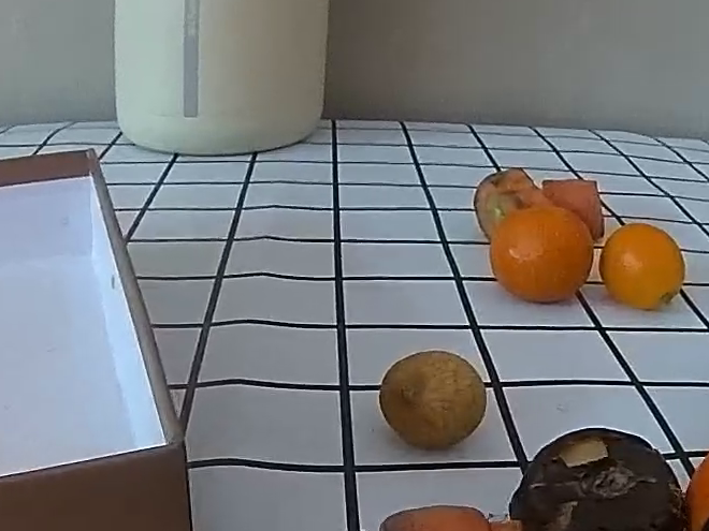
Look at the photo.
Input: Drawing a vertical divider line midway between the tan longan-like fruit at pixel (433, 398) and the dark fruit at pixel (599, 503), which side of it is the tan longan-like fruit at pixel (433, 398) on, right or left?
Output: left
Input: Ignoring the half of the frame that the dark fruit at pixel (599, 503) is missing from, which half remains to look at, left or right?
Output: right
